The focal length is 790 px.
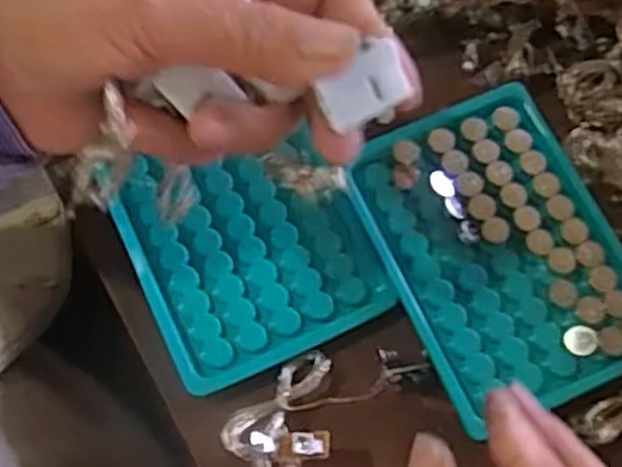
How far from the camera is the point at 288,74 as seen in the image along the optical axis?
9.32 inches

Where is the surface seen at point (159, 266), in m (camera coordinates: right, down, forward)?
(-0.066, 0.015, 0.342)

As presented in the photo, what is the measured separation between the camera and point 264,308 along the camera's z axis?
0.34m

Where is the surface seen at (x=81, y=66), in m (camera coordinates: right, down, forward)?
(-0.071, -0.052, 0.242)

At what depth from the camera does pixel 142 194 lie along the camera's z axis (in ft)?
1.14

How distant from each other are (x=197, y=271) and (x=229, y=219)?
0.03m

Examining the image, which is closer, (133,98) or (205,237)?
(133,98)

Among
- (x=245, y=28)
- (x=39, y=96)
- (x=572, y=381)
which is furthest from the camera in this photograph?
(x=572, y=381)

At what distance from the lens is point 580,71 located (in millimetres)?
362

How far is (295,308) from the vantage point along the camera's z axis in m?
0.34

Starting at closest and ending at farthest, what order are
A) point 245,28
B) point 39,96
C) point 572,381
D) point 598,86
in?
point 245,28 < point 39,96 < point 572,381 < point 598,86

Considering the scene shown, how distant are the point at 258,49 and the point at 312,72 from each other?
17mm

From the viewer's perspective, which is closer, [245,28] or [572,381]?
[245,28]

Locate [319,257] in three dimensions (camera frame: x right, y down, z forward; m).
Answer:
(0.003, 0.010, 0.346)

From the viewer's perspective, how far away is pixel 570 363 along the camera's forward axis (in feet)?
1.07

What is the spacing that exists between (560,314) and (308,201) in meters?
0.12

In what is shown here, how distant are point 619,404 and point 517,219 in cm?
8.5

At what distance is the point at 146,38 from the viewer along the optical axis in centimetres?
23.3

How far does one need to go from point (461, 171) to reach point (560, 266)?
58 millimetres

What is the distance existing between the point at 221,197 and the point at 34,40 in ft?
0.42

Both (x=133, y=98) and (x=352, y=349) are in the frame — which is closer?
(x=133, y=98)

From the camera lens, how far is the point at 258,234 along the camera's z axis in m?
0.35

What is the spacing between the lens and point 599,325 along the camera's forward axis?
12.98 inches
